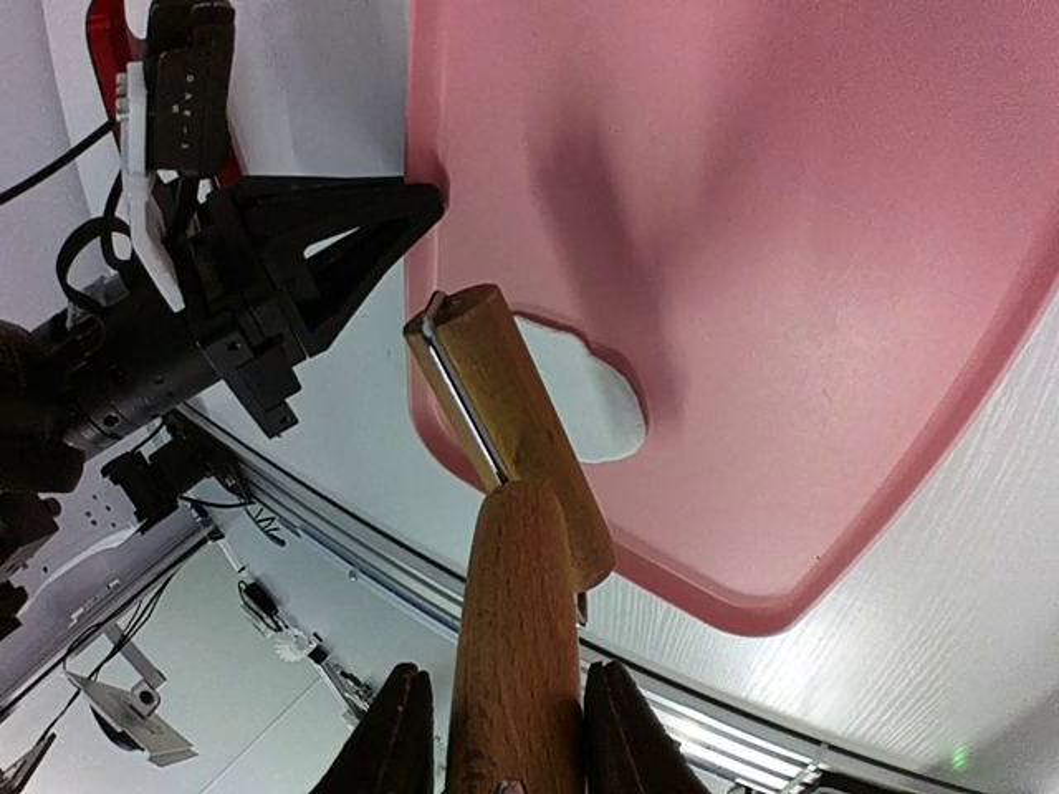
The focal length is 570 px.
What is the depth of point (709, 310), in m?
0.186
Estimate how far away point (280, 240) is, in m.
0.177
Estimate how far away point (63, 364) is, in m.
0.150
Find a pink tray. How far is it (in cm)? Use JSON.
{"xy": [785, 207], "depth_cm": 15.2}
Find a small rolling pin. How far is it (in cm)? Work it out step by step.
Position in the image: (465, 338)
Opposite edges: (472, 462), (558, 419)
Size in the image = √((558 − 472)² + (462 − 419)²) = 96 px
True size ≈ 2.8 cm
Depth = focal length × true size / size in the image = 570 × 2.8 / 96 = 16.6 cm
